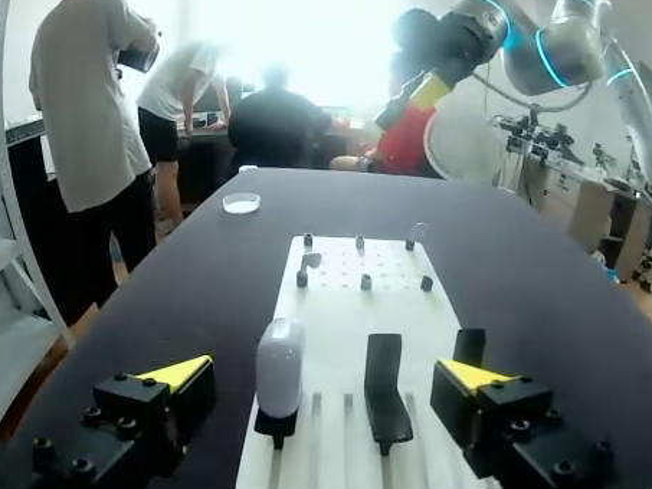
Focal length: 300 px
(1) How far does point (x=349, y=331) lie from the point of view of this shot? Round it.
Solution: 23 cm
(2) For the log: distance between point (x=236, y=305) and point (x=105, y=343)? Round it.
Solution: 13 cm
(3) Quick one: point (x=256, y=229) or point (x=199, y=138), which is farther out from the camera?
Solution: point (x=199, y=138)
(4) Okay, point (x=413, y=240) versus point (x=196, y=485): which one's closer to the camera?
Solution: point (x=196, y=485)
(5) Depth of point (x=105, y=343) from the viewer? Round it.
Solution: 20 cm
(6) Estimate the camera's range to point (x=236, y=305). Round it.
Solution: 26 cm
